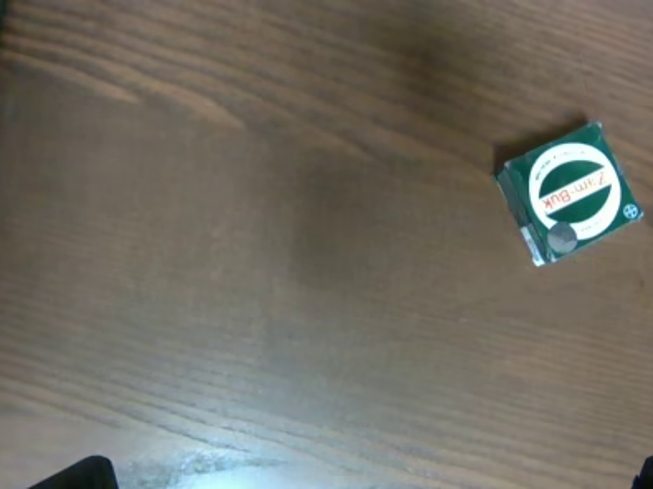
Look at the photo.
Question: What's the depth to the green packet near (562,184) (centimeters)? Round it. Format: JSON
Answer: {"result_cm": 31}

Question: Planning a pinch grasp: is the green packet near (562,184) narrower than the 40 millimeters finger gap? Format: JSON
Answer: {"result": false}

